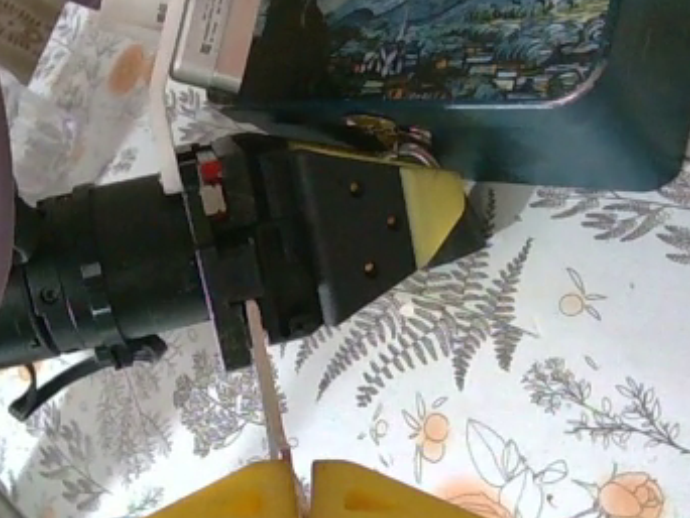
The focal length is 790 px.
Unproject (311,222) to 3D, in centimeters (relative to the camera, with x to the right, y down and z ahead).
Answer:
(-1.1, -1.1, 24.5)

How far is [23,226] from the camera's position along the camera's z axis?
22.9 cm

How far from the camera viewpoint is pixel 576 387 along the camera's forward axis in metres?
0.27

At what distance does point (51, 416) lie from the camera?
1.489 ft

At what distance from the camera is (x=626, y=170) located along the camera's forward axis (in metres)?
0.26

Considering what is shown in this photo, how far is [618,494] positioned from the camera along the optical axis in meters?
0.25

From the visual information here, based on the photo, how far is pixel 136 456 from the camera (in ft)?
1.30

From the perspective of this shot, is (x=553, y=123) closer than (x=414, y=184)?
Yes

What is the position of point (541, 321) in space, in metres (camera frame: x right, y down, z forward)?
(0.069, 0.022, 0.285)

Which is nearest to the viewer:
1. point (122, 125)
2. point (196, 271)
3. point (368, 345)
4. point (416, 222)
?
point (196, 271)

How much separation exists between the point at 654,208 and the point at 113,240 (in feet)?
0.59

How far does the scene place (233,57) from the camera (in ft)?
0.82

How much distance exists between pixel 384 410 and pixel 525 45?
15.2cm

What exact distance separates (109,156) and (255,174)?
29.5 centimetres

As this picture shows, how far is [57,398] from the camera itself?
45.7cm

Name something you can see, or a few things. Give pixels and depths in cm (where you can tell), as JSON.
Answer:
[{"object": "thin pale strip", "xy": [271, 408]}, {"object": "padlock", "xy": [384, 136], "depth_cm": 27.8}]

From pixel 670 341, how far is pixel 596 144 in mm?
68

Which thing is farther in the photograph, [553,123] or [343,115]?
[343,115]
